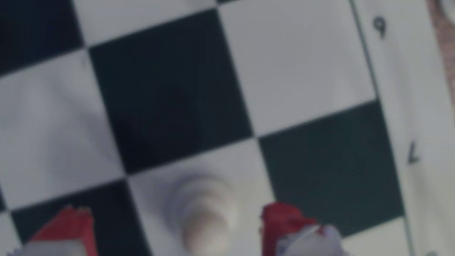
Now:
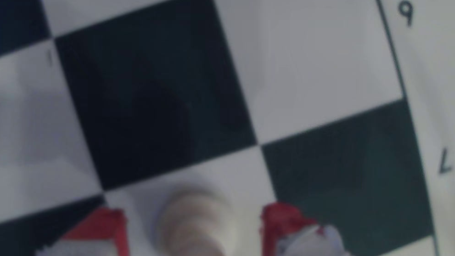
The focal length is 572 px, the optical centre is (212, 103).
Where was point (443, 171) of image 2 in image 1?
[412, 160]
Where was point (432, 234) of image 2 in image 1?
[403, 215]
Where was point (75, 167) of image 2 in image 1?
[101, 156]
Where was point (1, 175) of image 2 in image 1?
[40, 162]
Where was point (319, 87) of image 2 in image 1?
[306, 89]
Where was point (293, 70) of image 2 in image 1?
[284, 75]
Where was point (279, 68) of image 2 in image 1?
[273, 74]
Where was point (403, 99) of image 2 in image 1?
[376, 99]
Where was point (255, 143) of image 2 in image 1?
[253, 135]
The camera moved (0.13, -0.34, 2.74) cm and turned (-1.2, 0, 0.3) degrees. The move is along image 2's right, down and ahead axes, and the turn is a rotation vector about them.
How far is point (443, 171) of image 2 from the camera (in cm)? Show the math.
Same point in image 1: (412, 160)
Lens distortion: too large to triangulate
Estimated depth ≈ 12.9 cm
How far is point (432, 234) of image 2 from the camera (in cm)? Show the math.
Same point in image 1: (403, 215)
Lens distortion: too large to triangulate
Estimated depth ≈ 13.0 cm
